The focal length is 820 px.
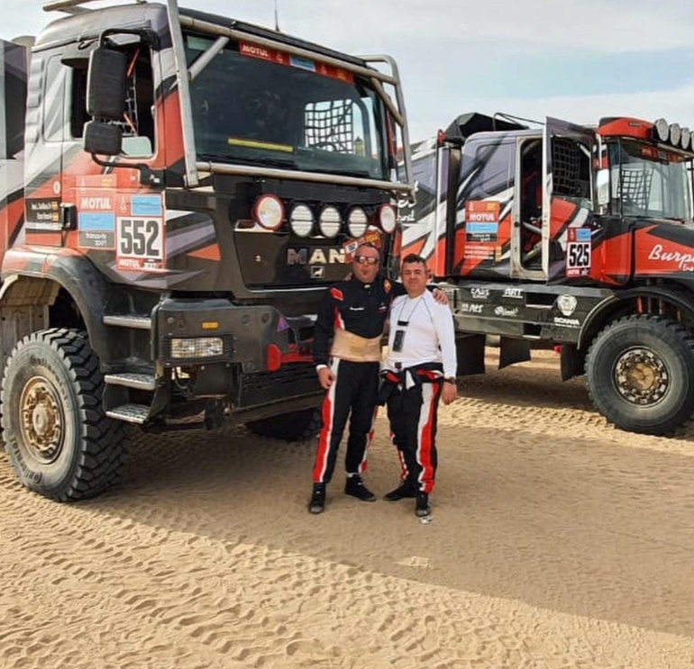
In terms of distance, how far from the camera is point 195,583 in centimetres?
401

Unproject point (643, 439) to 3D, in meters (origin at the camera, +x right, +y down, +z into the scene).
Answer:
(2.59, 0.92, 7.28)

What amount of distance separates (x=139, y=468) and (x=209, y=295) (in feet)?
6.01

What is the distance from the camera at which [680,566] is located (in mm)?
4425

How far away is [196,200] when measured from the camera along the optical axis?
453 cm

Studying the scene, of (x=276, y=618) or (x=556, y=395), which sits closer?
(x=276, y=618)

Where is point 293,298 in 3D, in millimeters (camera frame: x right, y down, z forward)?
(-340, -229, 5155)

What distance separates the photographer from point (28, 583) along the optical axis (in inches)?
157

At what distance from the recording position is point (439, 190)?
903 cm

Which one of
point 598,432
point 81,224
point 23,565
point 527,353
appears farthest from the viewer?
point 527,353

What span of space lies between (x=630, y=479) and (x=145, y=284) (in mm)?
3726

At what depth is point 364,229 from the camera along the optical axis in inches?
217

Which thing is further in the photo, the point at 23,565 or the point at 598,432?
the point at 598,432

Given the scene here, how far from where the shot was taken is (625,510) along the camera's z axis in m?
5.32

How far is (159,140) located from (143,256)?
655mm

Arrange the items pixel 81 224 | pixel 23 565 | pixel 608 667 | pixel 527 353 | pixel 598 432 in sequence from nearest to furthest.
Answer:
1. pixel 608 667
2. pixel 23 565
3. pixel 81 224
4. pixel 598 432
5. pixel 527 353

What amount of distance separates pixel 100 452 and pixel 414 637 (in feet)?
7.67

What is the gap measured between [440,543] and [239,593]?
126 cm

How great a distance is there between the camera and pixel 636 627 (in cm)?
373

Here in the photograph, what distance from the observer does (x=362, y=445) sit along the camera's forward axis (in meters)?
5.36

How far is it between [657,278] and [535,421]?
68.9 inches

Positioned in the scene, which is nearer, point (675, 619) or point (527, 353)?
point (675, 619)

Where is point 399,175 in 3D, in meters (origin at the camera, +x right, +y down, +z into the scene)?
(0.39, -1.19, 6.07)
